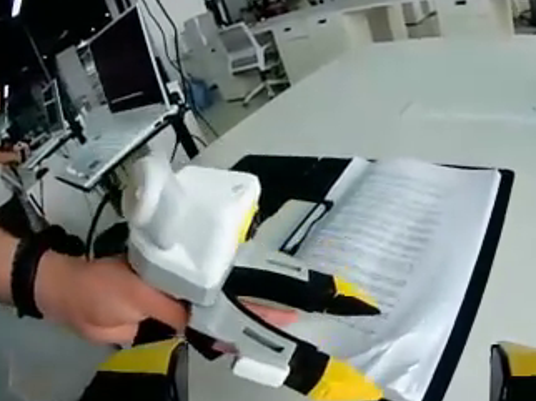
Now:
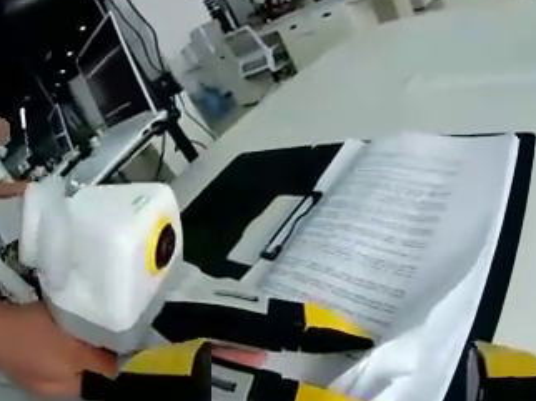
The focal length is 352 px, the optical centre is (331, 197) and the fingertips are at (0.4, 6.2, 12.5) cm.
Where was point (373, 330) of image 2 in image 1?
[382, 311]
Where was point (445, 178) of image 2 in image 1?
[438, 200]
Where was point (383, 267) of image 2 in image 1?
[388, 264]
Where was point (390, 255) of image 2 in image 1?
[393, 255]
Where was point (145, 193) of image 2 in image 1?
[243, 183]
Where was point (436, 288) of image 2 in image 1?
[430, 285]
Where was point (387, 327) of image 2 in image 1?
[391, 308]
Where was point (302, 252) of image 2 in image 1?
[320, 249]
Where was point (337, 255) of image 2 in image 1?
[350, 253]
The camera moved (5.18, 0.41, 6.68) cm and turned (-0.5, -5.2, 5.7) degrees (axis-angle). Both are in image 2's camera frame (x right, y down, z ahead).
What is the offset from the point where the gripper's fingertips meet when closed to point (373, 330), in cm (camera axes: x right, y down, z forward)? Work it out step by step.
In image 1: (382, 311)
Lens distortion: small
Without the rotation = (382, 311) rotated by (0.5, 5.2, -5.7) degrees = (426, 302)
Disparity in x = 426 − 373 = 53 px
Pixels from centre = 426 − 331 = 95 px
Depth = (focal length × move right − pixels from centre × move ahead) ÷ disparity = (352 × 5.18 − 95 × 6.68) ÷ 53 = (1823.36 − 634.6) ÷ 53 = 1188.76 ÷ 53 = 22.4 cm
Right of the camera ≈ 2.8 cm
Down from the camera ≈ 8.9 cm
From the fingertips = (right, down, depth) − fingertips = (2.8, 8.9, 22.4) − (0.4, 6.2, 12.5) = (2.4, 2.7, 9.9) cm
If I closed now, would that point be between the fingertips? no
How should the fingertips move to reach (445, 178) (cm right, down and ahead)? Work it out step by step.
In image 1: (438, 200)
Lens distortion: small
Without the rotation = (438, 200) rotated by (0.5, 5.2, -5.7) degrees = (474, 184)
Disparity in x = 474 − 445 = 29 px
Pixels from centre = 474 − 331 = 143 px
Depth = (focal length × move right − pixels from centre × move ahead) ÷ disparity = (352 × 5.18 − 143 × 6.68) ÷ 29 = (1823.36 − 955.24) ÷ 29 = 868.12 ÷ 29 = 29.9 cm
Right of the camera ≈ 10.0 cm
Down from the camera ≈ -1.7 cm
From the fingertips = (right, down, depth) − fingertips = (10.0, -1.7, 29.9) − (0.4, 6.2, 12.5) = (9.6, -7.9, 17.4) cm
If I closed now, would that point be between the fingertips? no
